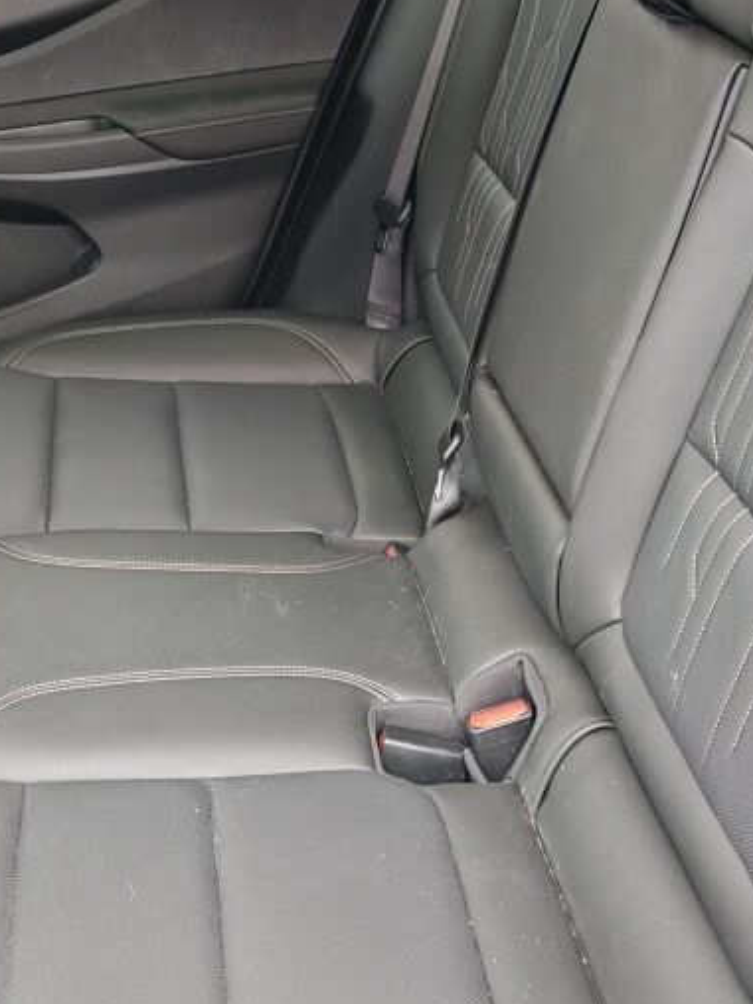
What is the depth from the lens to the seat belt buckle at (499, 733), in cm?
108.3
